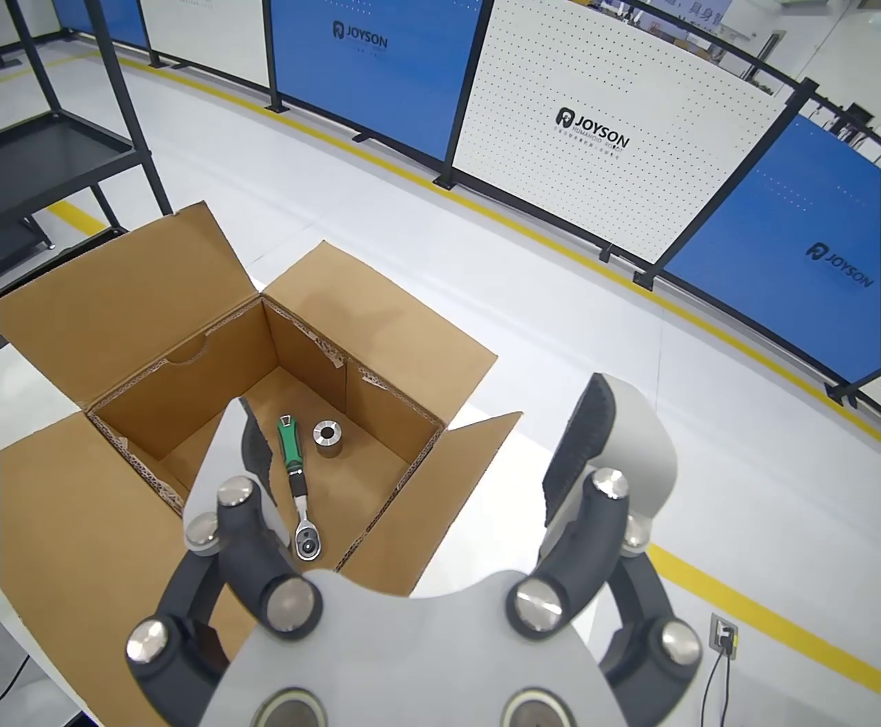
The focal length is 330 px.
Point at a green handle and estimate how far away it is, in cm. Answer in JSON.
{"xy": [289, 438], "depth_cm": 47.4}
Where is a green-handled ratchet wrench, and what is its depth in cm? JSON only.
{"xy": [307, 541], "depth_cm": 42.1}
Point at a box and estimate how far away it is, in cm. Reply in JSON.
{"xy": [154, 326], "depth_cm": 36.0}
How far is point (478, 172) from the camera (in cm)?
218.1
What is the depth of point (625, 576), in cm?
8.0
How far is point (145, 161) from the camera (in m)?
0.670
